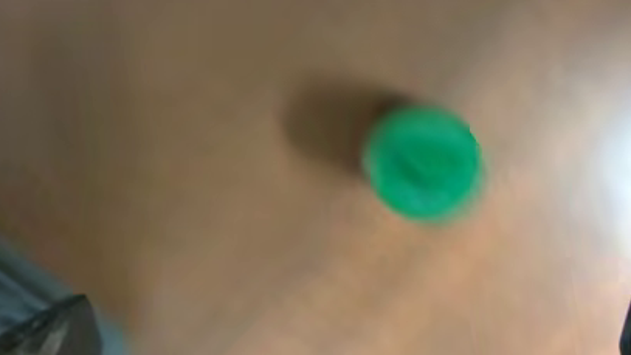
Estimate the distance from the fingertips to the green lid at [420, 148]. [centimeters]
19.6
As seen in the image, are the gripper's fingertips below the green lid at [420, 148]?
yes
